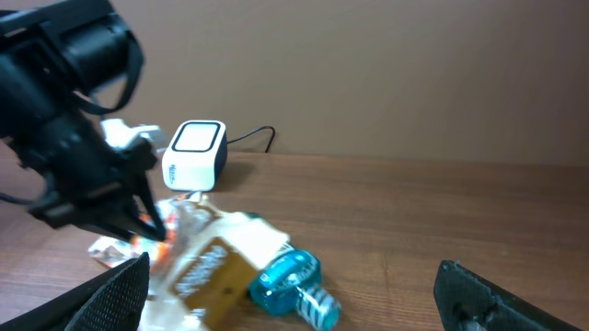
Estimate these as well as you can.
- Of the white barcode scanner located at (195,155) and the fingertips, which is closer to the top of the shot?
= the white barcode scanner located at (195,155)
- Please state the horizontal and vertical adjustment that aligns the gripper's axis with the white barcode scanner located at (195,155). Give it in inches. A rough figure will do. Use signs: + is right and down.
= (-6, 5)
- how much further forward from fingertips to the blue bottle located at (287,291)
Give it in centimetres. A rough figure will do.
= 12
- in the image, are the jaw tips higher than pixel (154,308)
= yes
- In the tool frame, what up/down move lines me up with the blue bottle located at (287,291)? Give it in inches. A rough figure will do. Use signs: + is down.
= 5
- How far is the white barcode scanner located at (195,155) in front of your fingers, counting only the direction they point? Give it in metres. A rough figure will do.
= 0.37
